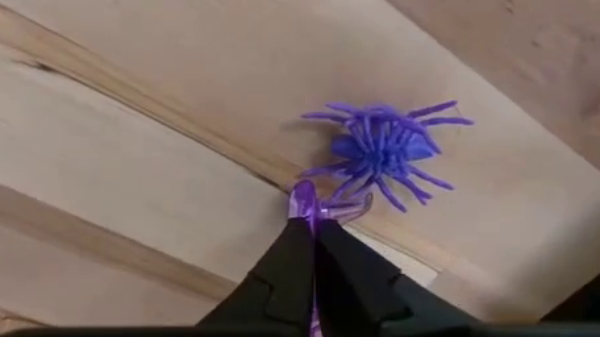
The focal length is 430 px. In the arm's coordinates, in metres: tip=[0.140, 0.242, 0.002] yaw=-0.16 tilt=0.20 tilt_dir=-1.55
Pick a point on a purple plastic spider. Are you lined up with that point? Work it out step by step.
Purple plastic spider: at (390, 141)
Going straight down, the gripper lands at: (313, 211)
Error right in the image ≈ 0.018 m
Error up in the image ≈ 0.023 m
Image right, in the arm's axes = (cos(yaw), sin(yaw)) = (cos(-0.16), sin(-0.16)) = (0.987, -0.159)
Image up, in the arm's axes = (-sin(yaw), cos(yaw)) = (0.159, 0.987)
Move = error right · image right + error up · image up = 0.018 · (0.987, -0.159) + 0.023 · (0.159, 0.987) = (0.021, 0.020) m
Target = tip + move = (0.140, 0.242) + (0.021, 0.020) = (0.161, 0.262) m
Distance to move = √(0.021² + 0.020²) = 0.029 m
Lined up (within 0.02 m)? 0.029 ≥ 0.02, so no
